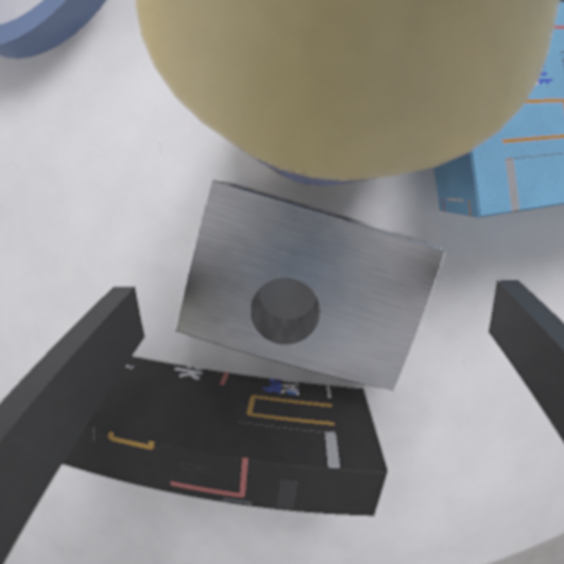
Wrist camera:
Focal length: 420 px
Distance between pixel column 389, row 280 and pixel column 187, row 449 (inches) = 3
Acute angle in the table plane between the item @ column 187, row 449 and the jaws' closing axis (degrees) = 9
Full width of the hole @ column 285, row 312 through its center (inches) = 1
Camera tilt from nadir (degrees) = 13
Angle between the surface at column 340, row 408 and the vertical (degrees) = 0
